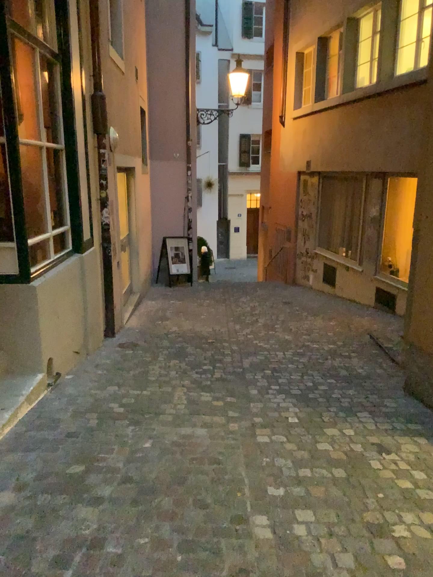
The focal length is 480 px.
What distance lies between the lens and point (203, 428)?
319cm

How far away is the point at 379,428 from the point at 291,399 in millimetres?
740

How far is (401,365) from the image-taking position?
4.59 metres

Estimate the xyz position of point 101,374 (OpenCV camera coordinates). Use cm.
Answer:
(-101, 81, 422)

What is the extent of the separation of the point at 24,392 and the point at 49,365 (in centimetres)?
45

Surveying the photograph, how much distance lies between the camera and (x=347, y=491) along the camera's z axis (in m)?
2.48

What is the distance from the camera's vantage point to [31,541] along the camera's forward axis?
199 cm

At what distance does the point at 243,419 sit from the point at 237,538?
51.1 inches

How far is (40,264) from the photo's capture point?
3859 millimetres

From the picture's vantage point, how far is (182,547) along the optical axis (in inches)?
78.5

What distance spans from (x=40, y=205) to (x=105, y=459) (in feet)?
6.93

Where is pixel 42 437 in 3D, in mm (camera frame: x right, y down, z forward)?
(-1052, 945, 2918)

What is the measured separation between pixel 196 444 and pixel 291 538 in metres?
0.97

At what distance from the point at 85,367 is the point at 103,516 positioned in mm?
2340

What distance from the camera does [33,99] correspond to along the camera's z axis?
143 inches

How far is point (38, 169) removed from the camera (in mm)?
3707

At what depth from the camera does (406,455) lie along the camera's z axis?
2.85m

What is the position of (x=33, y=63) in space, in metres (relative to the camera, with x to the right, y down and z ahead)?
(-1.39, -1.68, 3.67)
